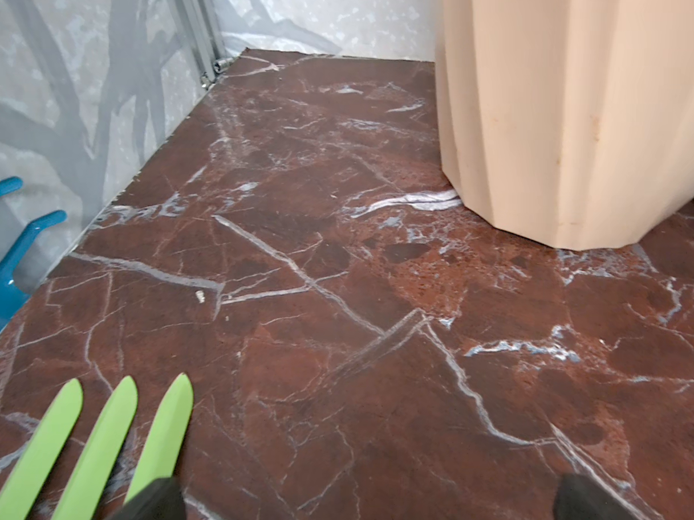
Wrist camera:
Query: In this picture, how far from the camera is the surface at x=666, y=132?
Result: The surface at x=666, y=132 sits about 14.8cm away.
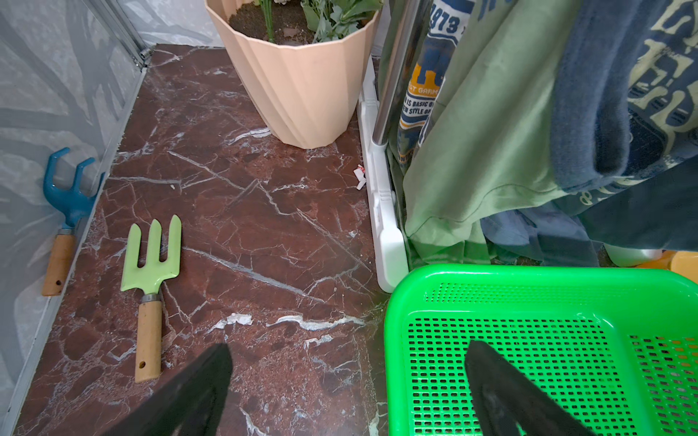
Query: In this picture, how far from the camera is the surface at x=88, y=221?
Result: The surface at x=88, y=221 sits about 34.9cm away.
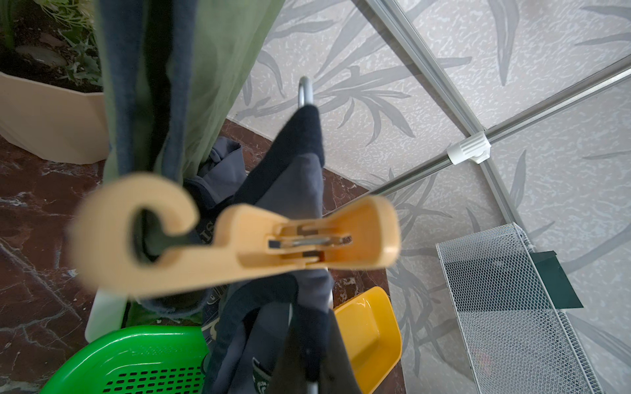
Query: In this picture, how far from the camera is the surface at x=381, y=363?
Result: The surface at x=381, y=363 sits about 52.6cm away.
